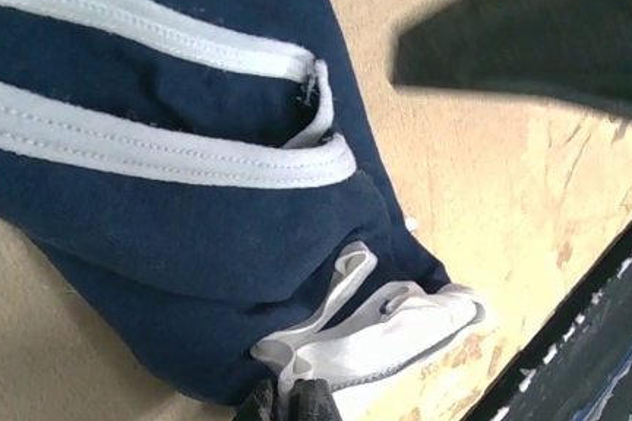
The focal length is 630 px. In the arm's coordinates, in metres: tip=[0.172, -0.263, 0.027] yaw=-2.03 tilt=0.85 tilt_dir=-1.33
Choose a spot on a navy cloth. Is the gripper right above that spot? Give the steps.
Navy cloth: pixel (199, 263)
Going straight down, the gripper lands at: (243, 362)
Gap right in the image ≈ -0.024 m
Gap up in the image ≈ 0.036 m
Image right, in the arm's axes = (cos(yaw), sin(yaw)) = (cos(-2.03), sin(-2.03)) = (-0.443, -0.896)
Image up, in the arm's axes = (-sin(yaw), cos(yaw)) = (0.896, -0.443)
Move = gap right * image right + gap up * image up = -0.024 * (-0.443, -0.896) + 0.036 * (0.896, -0.443) = (0.043, 0.006) m
New position = tip + move = (0.172, -0.263) + (0.043, 0.006) = (0.215, -0.257) m
Distance to move = sqrt(0.043^2 + 0.006^2) = 0.043 m
Lined up (within 0.02 m)? 0.043 >= 0.02, so no
